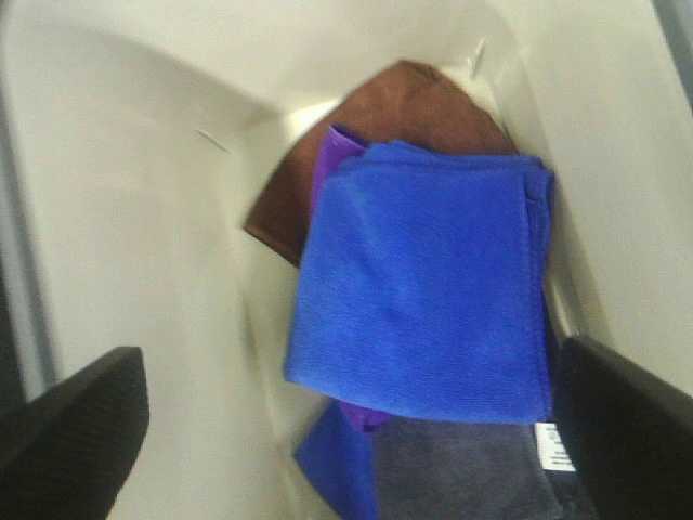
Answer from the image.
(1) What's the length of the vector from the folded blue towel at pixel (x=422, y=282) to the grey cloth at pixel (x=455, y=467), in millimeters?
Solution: 121
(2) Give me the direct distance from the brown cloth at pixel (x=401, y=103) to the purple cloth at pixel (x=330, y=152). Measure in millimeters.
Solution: 62
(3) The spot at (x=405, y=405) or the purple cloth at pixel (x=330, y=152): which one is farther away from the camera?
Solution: purple cloth at pixel (x=330, y=152)
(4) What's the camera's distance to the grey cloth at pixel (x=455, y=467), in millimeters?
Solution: 338
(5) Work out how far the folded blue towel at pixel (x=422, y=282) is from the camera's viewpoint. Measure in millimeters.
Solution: 314
